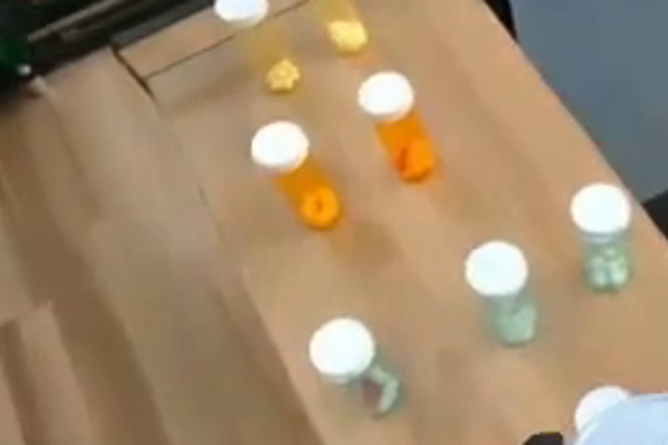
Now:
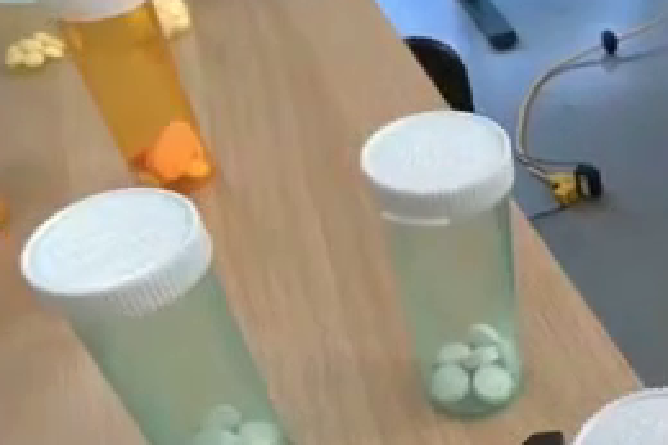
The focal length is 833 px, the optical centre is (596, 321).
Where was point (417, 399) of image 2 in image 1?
[585, 279]
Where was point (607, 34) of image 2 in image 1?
out of view
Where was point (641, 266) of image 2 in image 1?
[625, 6]
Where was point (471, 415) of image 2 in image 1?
[611, 284]
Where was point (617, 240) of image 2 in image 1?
out of view
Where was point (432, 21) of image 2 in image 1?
out of view
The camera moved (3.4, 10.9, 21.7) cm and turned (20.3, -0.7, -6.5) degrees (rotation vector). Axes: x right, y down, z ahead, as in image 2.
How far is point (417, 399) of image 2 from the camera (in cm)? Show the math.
In image 1: (585, 279)
Lens distortion: small
Corrected for the turn = (585, 279) rotated by (-20.3, 0.7, 6.5) degrees = (583, 581)
Shift in y = 581 − 399 = 182 px
Pixels from centre = 581 − 321 = 260 px
Depth = (focal length × move down − pixels from centre × move ahead) ÷ shift = (833 × 10.9 − 260 × 21.7) ÷ 182 = (9079.7 − 5642) ÷ 182 = 3437.7 ÷ 182 = 18.9 cm
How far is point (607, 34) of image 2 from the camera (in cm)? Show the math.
In image 1: out of view, so can't triangulate
Depth by eye ≈ 237.1 cm
